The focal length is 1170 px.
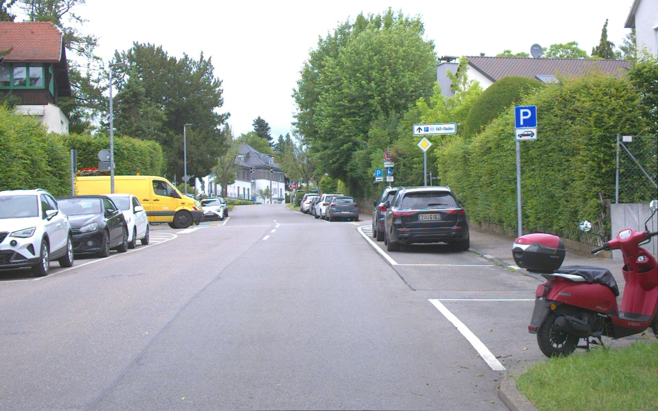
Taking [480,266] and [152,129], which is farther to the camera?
[152,129]

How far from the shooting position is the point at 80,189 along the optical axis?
4013 cm

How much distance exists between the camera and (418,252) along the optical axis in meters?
27.1

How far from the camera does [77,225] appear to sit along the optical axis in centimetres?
2246

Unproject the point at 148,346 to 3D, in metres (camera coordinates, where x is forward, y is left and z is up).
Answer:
(11.02, 1.67, -1.36)

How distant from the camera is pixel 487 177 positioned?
36220 millimetres

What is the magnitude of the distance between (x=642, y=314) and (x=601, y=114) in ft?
39.5

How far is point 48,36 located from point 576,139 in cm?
5112

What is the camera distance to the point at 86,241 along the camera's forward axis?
1005 inches

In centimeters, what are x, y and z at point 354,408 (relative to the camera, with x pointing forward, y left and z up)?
(831, -20, -146)

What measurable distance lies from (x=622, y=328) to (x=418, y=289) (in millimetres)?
6772

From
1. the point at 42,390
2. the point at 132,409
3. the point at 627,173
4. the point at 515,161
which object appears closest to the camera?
the point at 132,409

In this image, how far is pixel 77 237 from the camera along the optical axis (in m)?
22.5

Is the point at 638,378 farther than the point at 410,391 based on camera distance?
No

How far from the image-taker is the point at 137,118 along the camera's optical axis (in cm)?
7599

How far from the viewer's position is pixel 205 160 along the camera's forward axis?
79.5m

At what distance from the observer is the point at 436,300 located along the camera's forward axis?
50.6 feet

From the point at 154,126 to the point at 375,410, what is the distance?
69.3 metres

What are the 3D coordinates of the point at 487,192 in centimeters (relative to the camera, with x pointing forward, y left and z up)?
(3689, -505, 27)

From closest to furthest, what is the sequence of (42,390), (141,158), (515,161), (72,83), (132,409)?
(132,409) < (42,390) < (515,161) < (141,158) < (72,83)

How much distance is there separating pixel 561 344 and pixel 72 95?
67.2m

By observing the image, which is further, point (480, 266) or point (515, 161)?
point (515, 161)

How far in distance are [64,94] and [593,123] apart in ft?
175
